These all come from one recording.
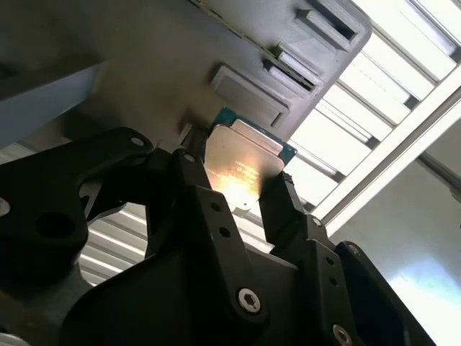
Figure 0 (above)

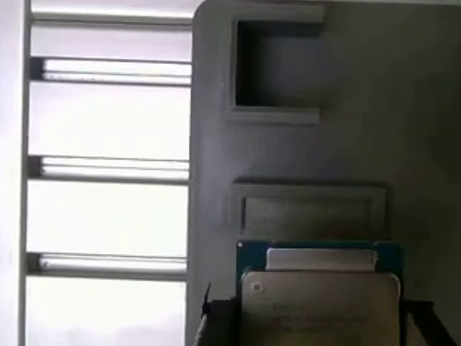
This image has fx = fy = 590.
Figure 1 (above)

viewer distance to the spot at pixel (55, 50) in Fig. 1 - 23.8 cm.
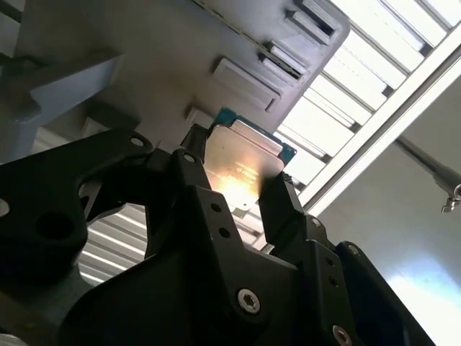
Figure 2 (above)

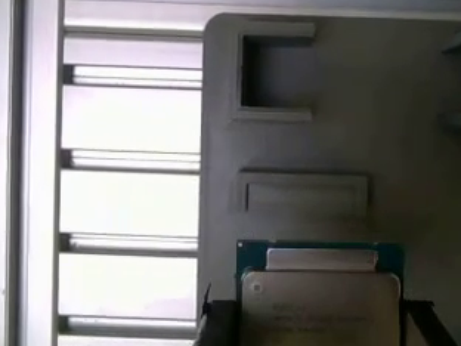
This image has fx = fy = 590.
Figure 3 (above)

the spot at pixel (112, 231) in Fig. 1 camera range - 24.4 cm.
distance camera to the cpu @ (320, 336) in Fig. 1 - 15.5 cm.
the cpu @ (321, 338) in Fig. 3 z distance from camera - 15.6 cm.
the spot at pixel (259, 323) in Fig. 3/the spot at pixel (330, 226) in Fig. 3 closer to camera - The spot at pixel (259, 323) in Fig. 3.
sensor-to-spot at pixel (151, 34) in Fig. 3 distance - 27.4 cm.
